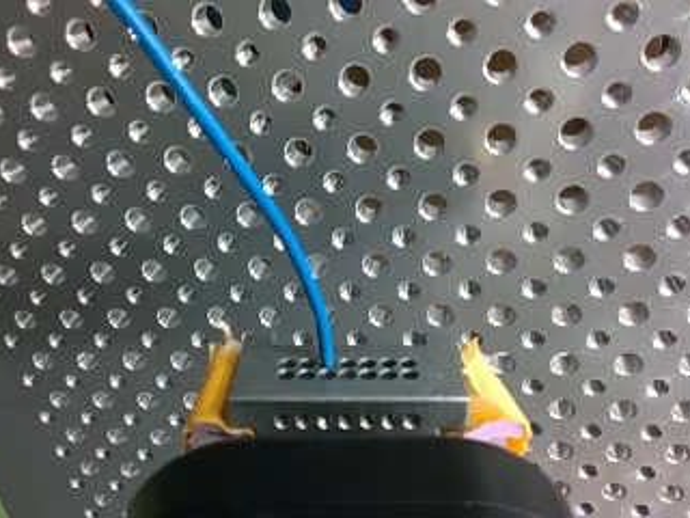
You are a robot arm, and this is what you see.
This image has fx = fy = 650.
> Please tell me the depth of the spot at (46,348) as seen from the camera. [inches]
10.2
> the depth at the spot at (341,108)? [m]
0.192
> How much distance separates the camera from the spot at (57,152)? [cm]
21.4
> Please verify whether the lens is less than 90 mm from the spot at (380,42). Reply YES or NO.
NO
